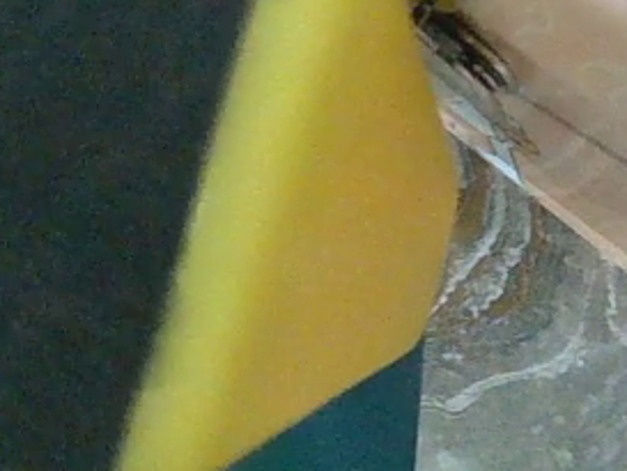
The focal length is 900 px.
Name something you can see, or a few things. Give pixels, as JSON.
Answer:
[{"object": "dark teal padlock", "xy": [304, 469]}]

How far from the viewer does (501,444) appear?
0.124 m

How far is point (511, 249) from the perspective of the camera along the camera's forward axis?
12.9 centimetres

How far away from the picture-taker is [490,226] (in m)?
0.131

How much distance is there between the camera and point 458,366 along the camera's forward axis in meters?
0.128

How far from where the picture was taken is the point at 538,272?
0.127 metres
